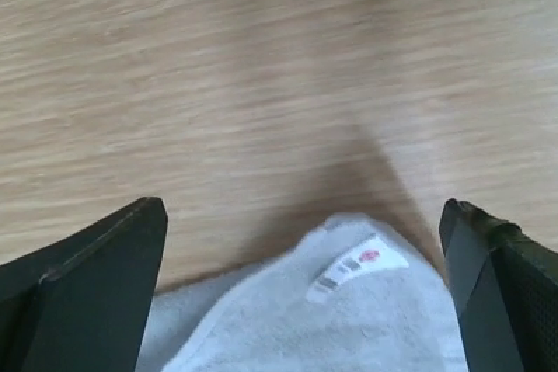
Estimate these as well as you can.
(1) The light grey towel located at <288, 368>, left or right of the fingertips, and how much? No need to be exact. Say it as you would aloud.
Solution: Left one centimetre
(2) would 2 centimetres of forward travel leave the gripper short of the white sewn-in label
(yes/no)
Solution: Yes
(3) Is the white sewn-in label further left than the gripper is? (yes/no)
Solution: No
(4) the depth at the light grey towel located at <288, 368>? No need to be exact. Say it as you would aloud.
Solution: Thirty centimetres
